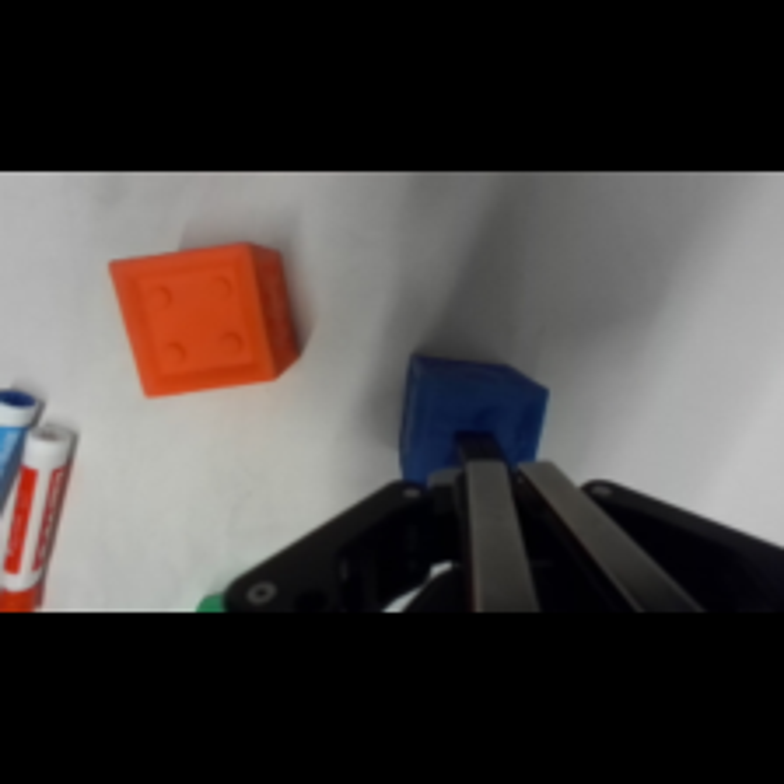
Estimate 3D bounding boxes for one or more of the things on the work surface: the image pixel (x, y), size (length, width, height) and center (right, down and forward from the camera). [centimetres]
1. orange cube: [197, 320], [5.7, 5.3, 4.9], [-7.5, -3.2, 19.0] cm

